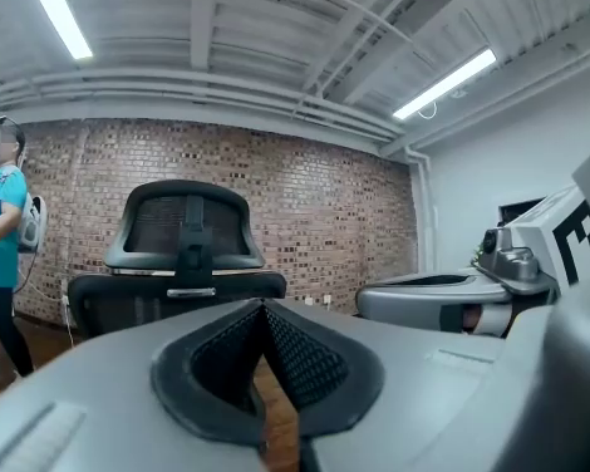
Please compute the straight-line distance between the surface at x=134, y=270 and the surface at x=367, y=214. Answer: approx. 273 centimeters
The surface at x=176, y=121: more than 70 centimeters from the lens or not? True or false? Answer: true
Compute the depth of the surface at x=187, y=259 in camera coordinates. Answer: approx. 30 centimeters
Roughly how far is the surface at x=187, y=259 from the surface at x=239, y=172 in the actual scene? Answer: approx. 177 centimeters
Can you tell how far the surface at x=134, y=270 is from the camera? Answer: approx. 29 centimeters
